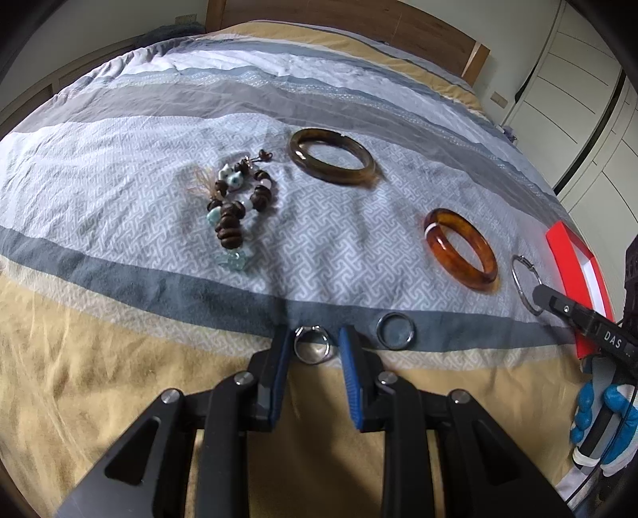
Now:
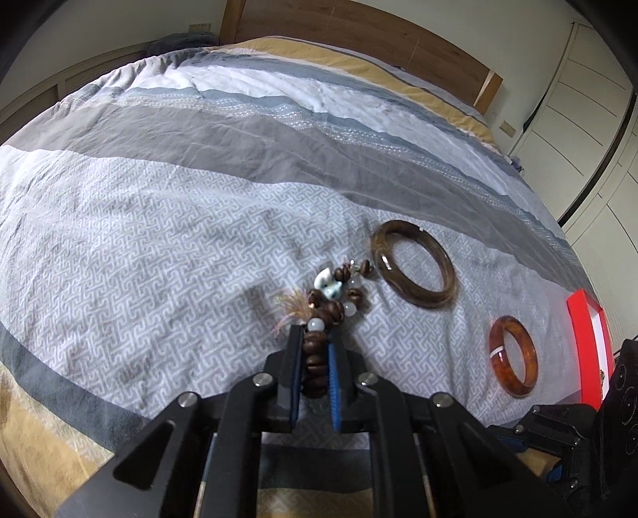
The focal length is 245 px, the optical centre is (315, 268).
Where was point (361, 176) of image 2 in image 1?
[297, 109]
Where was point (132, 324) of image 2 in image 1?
[97, 198]
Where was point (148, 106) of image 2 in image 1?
[134, 85]
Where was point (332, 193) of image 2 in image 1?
[263, 116]
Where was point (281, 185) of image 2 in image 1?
[224, 117]
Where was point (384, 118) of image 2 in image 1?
[351, 79]
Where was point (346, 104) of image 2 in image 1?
[313, 69]
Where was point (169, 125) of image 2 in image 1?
[149, 95]
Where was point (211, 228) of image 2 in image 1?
[163, 143]
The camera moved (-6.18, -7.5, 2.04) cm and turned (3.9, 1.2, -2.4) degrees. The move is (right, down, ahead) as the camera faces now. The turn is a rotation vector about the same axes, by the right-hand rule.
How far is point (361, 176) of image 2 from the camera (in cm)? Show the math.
Match in image 1: (297, 109)
Lens distortion: too large to triangulate
Depth by eye ≈ 23.1 cm
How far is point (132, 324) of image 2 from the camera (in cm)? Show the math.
Match in image 1: (97, 198)
Lens distortion: too large to triangulate
Depth by eye ≈ 9.3 cm
